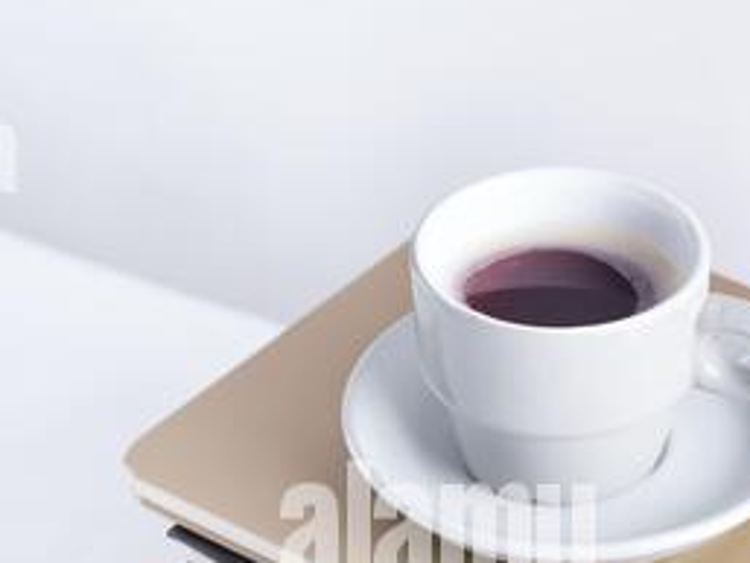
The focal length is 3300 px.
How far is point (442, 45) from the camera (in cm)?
116.6
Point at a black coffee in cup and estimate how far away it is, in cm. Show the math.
Location: (558, 290)
Endpoints: (465, 287), (655, 293)
Size in pixels = √((655 − 465)² + (293 − 287)²) = 190 px
True size ≈ 5.6 cm
Depth = focal length × true size ÷ size in pixels = 3300 × 5.6 ÷ 190 = 97.3 cm
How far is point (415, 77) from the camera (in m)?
1.183
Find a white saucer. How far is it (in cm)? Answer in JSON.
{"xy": [550, 535], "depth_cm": 96.5}
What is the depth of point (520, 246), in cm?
99.9
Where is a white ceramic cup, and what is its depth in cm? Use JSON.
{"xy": [582, 369], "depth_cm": 93.0}
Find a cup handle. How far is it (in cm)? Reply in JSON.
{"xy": [745, 348], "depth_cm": 98.9}
